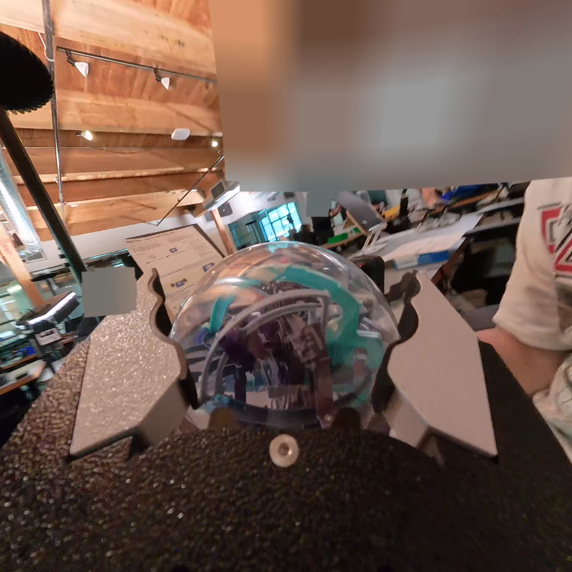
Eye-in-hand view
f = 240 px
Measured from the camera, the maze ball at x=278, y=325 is one hundred thirty-six millimetres away.
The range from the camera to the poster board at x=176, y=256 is nine hundred seven millimetres.
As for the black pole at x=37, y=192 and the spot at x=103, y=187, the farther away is the spot at x=103, y=187.
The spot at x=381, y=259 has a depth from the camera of three hundred eighteen millimetres.
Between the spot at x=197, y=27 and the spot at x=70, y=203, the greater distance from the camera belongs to the spot at x=70, y=203.
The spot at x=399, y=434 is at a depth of sixty-seven millimetres.
